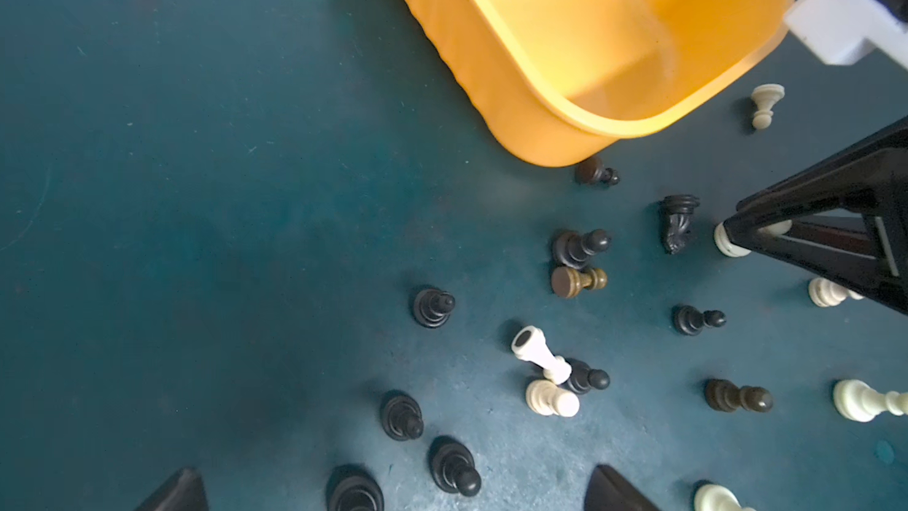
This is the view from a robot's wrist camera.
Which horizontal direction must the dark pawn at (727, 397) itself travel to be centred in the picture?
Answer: Left
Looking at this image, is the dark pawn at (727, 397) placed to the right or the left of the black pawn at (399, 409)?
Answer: Right
